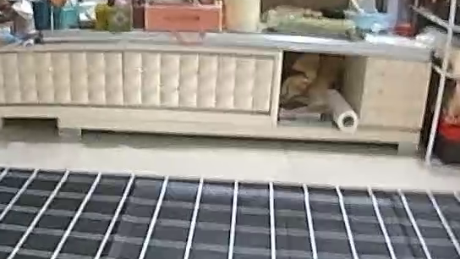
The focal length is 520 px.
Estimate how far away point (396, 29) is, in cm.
187.4
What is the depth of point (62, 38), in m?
1.789
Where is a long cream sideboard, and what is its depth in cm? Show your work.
Location: (214, 85)
Edge pixels: (201, 134), (204, 34)
Size in pixels = √((204 - 201)² + (134 - 34)²) = 100 px
Real size ≈ 37.1 cm
Distance from the camera = focal length · real size / size in pixels = 520 · 37.1 / 100 = 192.9 cm
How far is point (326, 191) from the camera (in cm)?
72.7
